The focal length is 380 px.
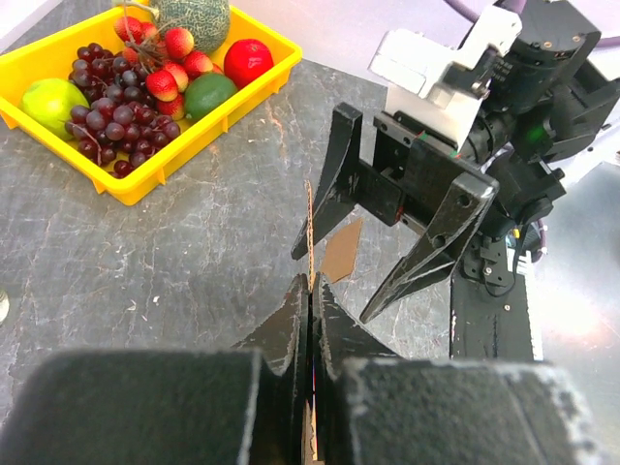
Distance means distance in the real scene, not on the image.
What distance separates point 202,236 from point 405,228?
11.02 inches

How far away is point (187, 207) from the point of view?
48.4cm

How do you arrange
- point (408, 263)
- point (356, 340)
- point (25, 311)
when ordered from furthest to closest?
point (25, 311), point (408, 263), point (356, 340)

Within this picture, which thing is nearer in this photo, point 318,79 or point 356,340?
point 356,340

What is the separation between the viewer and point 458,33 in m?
0.641

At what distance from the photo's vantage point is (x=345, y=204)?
320 millimetres

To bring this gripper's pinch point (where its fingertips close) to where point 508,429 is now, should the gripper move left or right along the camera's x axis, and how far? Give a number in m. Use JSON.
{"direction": "right", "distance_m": 0.017}

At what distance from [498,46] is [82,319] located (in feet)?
1.418

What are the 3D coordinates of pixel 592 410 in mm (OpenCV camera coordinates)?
(345, 221, 470)

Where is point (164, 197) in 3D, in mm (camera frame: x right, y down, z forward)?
(-194, -46, 484)

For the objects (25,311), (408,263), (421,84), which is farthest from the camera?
(25,311)

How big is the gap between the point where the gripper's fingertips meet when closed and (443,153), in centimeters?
13.6

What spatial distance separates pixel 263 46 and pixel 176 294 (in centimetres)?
38.6

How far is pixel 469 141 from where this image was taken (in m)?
0.277

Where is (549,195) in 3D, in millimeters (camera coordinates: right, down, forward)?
(279, -46, 450)

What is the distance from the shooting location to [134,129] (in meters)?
0.458

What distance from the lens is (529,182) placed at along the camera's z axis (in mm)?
452

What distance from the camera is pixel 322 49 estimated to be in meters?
0.697

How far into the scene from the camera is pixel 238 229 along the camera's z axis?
486mm

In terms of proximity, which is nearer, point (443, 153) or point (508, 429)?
point (508, 429)

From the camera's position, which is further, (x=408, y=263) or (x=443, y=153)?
(x=408, y=263)

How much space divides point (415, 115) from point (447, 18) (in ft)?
1.621

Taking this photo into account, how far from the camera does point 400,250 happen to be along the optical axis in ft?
1.728

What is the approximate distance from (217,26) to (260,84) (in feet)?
0.395

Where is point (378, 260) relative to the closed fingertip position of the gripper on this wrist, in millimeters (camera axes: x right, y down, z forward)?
(86, 16, 361)

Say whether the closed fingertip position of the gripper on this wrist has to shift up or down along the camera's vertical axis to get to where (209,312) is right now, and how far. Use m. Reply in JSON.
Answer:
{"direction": "down", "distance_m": 0.069}

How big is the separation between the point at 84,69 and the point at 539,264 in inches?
27.14
